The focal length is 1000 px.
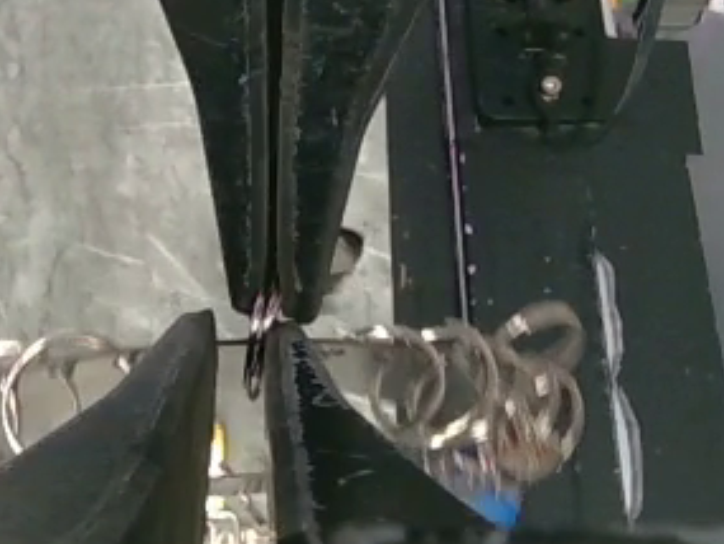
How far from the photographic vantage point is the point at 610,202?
0.500 meters

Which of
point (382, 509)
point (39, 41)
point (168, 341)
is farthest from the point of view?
point (39, 41)

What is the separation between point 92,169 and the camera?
487 millimetres

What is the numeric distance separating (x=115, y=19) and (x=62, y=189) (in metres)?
0.101

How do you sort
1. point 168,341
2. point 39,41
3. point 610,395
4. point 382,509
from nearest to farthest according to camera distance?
point 382,509 < point 168,341 < point 610,395 < point 39,41

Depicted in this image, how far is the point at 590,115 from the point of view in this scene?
50.7cm

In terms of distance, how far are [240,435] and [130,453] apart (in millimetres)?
361

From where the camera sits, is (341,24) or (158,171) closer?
(341,24)

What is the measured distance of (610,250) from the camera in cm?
49.2

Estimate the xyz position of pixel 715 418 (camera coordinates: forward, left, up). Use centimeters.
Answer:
(47.0, -16.0, -6.6)

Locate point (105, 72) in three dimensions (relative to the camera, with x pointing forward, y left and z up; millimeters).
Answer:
(504, 133, 104)

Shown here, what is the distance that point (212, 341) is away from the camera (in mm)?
144

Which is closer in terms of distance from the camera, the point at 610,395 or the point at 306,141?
the point at 306,141

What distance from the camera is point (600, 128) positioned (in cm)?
51.1

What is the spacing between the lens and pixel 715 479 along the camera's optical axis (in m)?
0.461

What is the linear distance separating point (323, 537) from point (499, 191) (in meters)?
0.434

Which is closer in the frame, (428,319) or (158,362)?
(158,362)

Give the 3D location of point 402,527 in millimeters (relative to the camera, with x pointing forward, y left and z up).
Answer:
(78, -3, -20)

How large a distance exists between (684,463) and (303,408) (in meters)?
0.392

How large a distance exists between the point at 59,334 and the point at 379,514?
40.5 centimetres

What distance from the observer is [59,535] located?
0.072 metres

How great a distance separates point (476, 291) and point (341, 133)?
0.365 meters

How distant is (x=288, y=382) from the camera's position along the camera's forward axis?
0.115 meters
